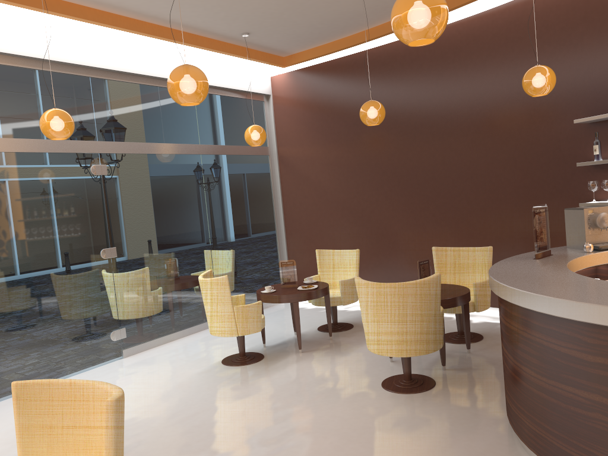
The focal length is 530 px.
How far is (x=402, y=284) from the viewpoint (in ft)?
14.0

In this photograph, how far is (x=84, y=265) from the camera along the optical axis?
6.07 metres

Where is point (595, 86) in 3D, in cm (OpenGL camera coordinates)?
(303, 147, -547)

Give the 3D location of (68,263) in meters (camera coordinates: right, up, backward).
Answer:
(-2.64, -0.40, -5.91)

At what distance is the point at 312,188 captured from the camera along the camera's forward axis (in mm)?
8553

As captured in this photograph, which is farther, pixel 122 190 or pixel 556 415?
pixel 122 190

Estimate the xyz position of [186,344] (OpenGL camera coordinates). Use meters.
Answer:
(-1.53, -1.50, -6.82)

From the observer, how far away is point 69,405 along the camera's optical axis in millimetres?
2486

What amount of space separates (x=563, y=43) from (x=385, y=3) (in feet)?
6.88

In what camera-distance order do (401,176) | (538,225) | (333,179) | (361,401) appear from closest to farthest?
(538,225) → (361,401) → (401,176) → (333,179)

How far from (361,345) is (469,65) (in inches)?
148

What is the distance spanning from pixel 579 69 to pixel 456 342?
10.5ft

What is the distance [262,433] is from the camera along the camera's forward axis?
3993 millimetres

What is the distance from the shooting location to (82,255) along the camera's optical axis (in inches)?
238

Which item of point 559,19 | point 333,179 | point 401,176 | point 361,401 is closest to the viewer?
point 361,401

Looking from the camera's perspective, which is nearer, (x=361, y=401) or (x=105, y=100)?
(x=361, y=401)

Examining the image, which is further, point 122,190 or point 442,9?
point 122,190

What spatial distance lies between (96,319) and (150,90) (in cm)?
300

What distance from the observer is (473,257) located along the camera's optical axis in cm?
609

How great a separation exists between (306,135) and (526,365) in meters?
5.99

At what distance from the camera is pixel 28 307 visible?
5539 millimetres

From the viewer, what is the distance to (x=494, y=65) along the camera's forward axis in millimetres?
6415

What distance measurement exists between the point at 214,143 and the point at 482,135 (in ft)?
12.4
